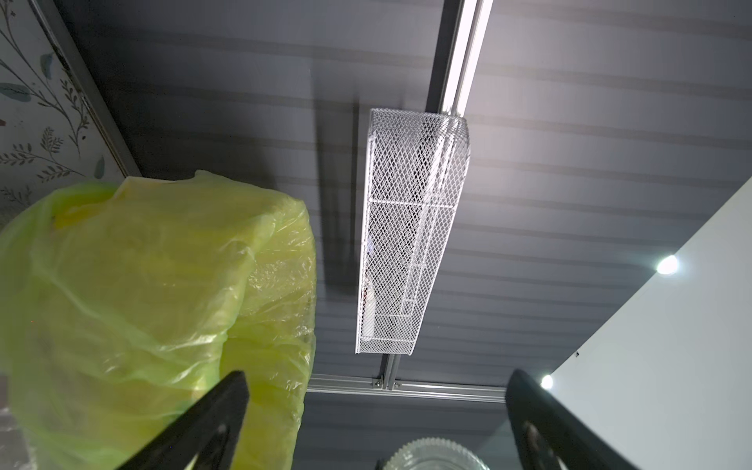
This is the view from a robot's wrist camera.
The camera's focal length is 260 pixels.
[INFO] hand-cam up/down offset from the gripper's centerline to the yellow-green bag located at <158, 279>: 0.013m up
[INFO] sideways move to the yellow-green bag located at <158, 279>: 0.104m to the left
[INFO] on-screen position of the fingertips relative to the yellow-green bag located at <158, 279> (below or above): below
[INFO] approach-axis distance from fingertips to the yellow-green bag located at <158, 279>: 0.041m
